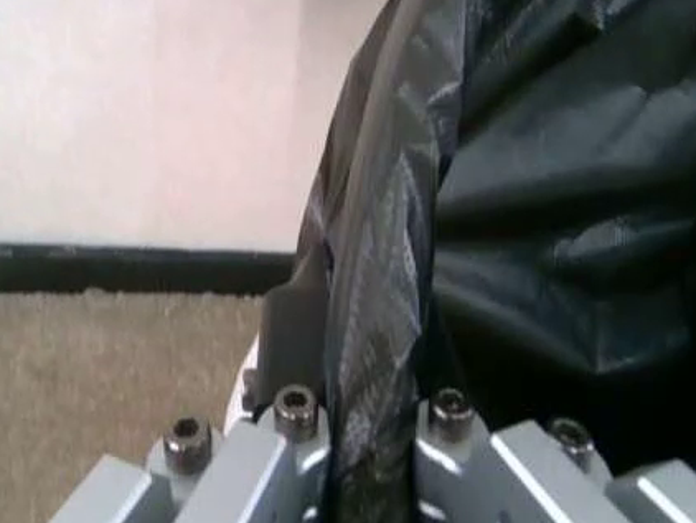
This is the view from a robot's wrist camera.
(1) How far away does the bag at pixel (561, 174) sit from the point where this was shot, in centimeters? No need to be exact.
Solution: approximately 16 centimeters
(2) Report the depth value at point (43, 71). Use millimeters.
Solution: approximately 410 millimeters
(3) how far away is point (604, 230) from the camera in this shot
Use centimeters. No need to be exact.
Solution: approximately 17 centimeters
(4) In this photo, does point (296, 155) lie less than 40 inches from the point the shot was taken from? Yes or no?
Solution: yes
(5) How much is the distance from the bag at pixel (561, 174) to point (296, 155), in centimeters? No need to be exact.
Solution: approximately 38 centimeters
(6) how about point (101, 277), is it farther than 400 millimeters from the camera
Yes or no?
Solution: yes
